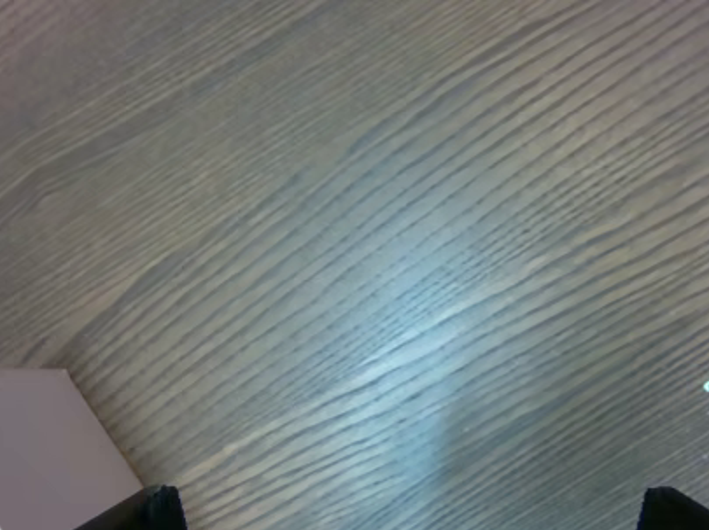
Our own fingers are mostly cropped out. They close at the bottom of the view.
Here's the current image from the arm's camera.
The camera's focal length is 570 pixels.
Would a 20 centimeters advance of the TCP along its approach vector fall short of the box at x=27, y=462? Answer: No.
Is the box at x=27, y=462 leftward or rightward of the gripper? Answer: left
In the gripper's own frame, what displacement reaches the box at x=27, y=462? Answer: 18.5 centimeters to the left, then 11.2 centimeters down, then 14.9 centimeters forward.
